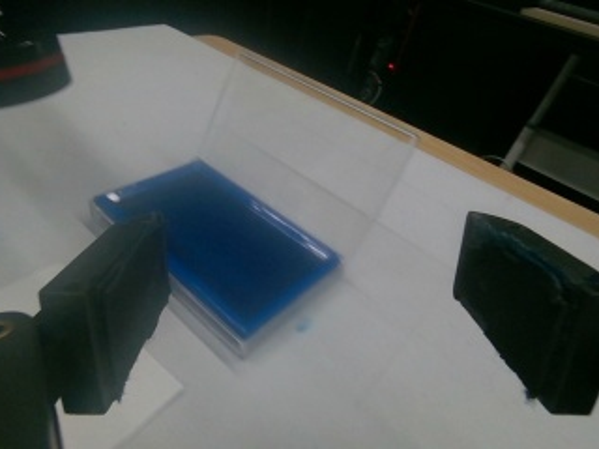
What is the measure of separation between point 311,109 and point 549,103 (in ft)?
5.003

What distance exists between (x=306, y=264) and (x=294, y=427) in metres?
0.089

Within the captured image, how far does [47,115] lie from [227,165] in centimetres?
17.5

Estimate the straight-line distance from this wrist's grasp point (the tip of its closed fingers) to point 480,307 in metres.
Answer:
0.043

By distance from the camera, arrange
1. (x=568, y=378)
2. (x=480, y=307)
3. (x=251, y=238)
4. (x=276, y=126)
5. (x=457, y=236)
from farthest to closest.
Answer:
(x=457, y=236) > (x=276, y=126) > (x=251, y=238) > (x=480, y=307) > (x=568, y=378)

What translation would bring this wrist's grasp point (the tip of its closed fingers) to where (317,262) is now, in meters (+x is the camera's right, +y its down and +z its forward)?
(0.007, 0.014, 0.127)

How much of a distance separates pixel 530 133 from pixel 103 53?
1.525 metres

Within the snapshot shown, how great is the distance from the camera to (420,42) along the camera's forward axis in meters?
1.760

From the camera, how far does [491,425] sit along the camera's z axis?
20.0 centimetres

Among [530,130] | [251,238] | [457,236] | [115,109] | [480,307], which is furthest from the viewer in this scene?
[530,130]

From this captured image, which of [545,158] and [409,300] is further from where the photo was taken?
[545,158]

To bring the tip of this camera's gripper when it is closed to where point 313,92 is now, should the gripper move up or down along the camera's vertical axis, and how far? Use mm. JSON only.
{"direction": "up", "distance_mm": 90}

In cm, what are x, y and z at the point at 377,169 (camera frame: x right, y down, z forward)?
(4.4, -3.2, 23.6)

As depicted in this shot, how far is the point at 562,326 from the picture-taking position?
0.238 ft

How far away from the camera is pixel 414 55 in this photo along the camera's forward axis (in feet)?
5.891

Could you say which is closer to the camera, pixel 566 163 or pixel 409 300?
pixel 409 300

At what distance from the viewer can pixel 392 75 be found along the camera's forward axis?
1.902m

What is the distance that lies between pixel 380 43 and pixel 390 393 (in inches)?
73.59

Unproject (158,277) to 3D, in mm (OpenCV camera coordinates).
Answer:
(-31, 12, 88)

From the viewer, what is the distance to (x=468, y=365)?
0.225 metres

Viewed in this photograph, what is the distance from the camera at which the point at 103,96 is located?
0.379 meters

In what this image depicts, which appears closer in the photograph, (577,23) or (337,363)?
(337,363)

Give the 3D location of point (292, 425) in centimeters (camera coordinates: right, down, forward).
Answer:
(-0.3, 8.9, 17.9)

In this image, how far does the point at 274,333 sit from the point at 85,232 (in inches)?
5.14

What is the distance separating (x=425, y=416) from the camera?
0.644 ft

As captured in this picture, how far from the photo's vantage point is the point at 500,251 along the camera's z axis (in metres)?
0.088

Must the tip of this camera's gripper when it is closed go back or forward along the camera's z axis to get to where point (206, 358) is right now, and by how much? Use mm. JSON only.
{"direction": "forward", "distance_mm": 82}
